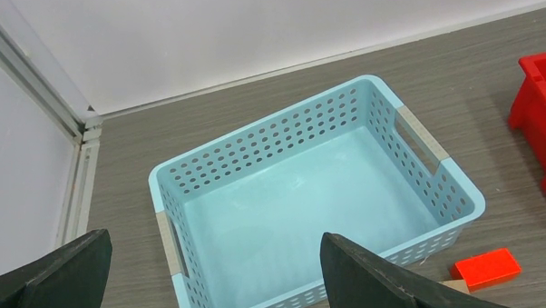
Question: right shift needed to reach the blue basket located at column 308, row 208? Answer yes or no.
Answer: Yes

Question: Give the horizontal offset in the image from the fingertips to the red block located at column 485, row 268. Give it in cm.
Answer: 25.6 cm to the right, roughly.

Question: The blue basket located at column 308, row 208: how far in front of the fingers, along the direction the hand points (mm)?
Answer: About 210 mm.

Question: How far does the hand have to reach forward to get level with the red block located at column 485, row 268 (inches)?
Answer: About 3.9 in.

